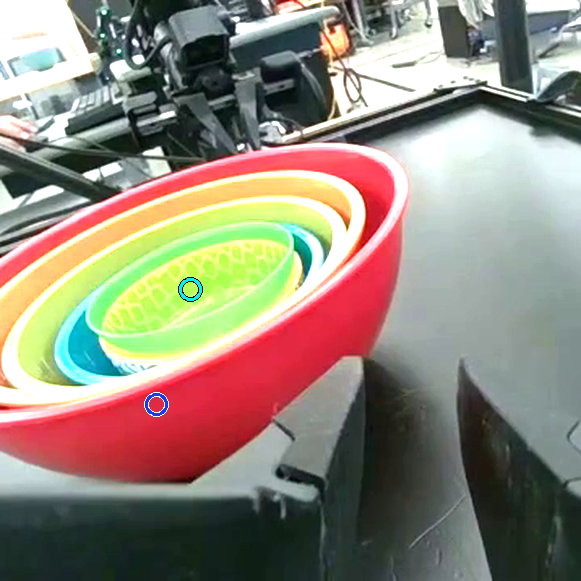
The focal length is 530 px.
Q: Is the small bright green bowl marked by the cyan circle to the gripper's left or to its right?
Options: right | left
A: left
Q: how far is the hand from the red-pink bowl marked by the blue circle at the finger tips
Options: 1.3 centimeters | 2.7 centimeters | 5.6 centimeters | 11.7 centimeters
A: 11.7 centimeters
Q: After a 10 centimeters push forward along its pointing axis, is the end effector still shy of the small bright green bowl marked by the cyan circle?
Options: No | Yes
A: Yes
